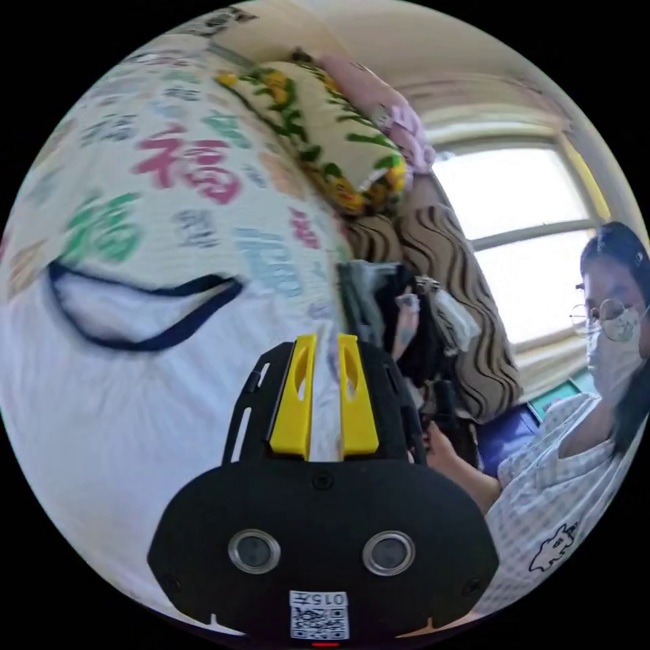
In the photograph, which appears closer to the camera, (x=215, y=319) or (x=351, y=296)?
(x=215, y=319)

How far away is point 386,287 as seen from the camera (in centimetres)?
54.6

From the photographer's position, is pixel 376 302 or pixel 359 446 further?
pixel 376 302

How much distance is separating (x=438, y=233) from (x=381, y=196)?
0.972 ft

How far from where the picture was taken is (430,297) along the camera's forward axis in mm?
531

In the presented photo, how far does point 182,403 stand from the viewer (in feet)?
0.477

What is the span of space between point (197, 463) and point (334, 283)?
476 millimetres

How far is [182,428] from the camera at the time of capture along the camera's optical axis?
0.451 ft

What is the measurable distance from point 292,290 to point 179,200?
24.0cm

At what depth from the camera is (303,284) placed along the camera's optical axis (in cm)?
38.0

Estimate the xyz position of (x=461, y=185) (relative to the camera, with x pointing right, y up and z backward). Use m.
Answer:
(0.872, 0.946, -0.828)

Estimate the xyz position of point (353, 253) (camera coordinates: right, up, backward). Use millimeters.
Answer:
(104, 312, -731)

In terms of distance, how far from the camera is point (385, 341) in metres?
0.540

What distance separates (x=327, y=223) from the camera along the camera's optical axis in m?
0.591

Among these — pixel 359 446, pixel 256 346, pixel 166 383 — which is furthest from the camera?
pixel 256 346

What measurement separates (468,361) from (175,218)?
943 millimetres

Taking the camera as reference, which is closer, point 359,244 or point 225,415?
point 225,415

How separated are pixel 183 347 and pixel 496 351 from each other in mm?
955

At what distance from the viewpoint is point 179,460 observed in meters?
0.123

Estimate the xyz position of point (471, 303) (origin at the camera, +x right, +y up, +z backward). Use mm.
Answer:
(572, 108, -624)

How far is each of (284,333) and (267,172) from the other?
407 millimetres

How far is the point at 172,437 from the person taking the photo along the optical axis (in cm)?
12.7

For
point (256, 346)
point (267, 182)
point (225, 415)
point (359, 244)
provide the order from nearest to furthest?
point (225, 415) → point (256, 346) → point (267, 182) → point (359, 244)
